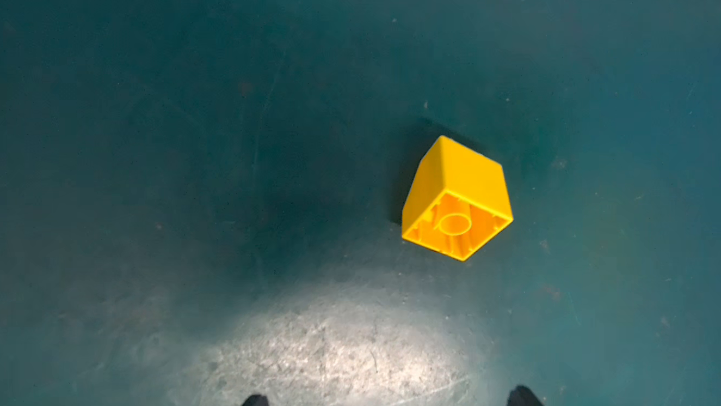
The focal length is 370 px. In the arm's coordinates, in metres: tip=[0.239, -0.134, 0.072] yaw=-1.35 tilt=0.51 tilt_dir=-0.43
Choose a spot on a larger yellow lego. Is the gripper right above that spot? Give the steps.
Larger yellow lego: pixel (457, 212)
Where the gripper would land: (339, 298)
Error right in the picture ≈ 0.044 m
Error up in the picture ≈ 0.034 m
Picture right, in the arm's axes = (cos(yaw), sin(yaw)) = (cos(-1.35), sin(-1.35)) = (0.219, -0.976)
Picture up, in the arm's axes = (-sin(yaw), cos(yaw)) = (0.976, 0.219)
Move = error right · picture right + error up · picture up = 0.044 · (0.219, -0.976) + 0.034 · (0.976, 0.219) = (0.043, -0.035) m
Goal = tip + move = (0.239, -0.134) + (0.043, -0.035) = (0.282, -0.169) m
Distance to move = √(0.043² + (-0.035)²) = 0.055 m
Lined up (within 0.02 m)? 0.055 ≥ 0.02, so no
